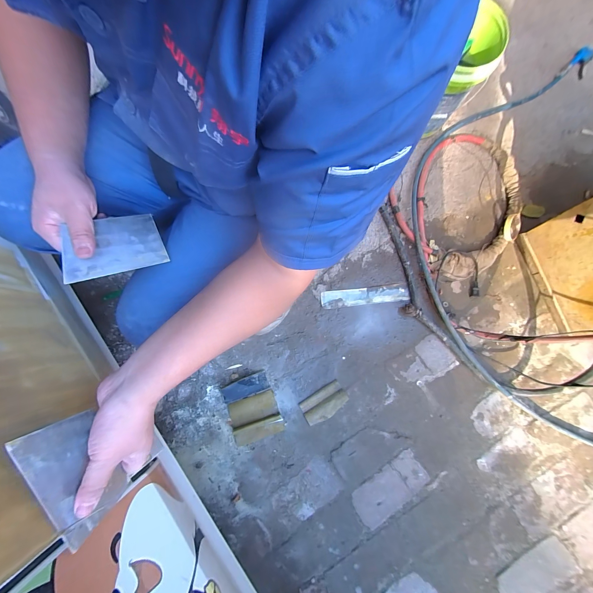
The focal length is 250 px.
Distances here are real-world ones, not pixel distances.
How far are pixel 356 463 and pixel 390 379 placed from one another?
25.3cm

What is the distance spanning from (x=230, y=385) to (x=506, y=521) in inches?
33.63

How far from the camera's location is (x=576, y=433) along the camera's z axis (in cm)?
75.5

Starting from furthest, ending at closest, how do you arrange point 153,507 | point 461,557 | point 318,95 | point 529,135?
point 529,135, point 461,557, point 153,507, point 318,95

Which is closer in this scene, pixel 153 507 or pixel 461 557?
pixel 153 507

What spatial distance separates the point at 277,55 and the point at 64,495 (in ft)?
1.354

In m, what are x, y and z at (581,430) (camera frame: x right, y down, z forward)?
(0.858, 0.402, 0.767)

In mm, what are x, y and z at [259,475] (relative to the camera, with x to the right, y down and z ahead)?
(-102, 497, 708)

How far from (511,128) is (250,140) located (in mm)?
1214

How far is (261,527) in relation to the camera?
679mm

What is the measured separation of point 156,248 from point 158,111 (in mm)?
195

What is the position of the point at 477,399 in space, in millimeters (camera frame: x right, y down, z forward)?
(547, 312, 771)

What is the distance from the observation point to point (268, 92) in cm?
14.6

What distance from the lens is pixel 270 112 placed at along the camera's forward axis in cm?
15.4

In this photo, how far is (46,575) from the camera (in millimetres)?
233

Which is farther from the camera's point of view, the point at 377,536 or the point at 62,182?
the point at 377,536

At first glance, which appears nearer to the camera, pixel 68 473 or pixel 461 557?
pixel 68 473

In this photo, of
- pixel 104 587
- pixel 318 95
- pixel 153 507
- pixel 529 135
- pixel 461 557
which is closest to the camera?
pixel 318 95

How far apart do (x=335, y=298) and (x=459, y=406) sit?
0.492 m

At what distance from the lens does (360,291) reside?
2.754 feet

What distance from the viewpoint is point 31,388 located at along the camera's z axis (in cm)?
31.6

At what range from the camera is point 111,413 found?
265 millimetres

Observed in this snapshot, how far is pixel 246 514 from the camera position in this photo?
2.246ft
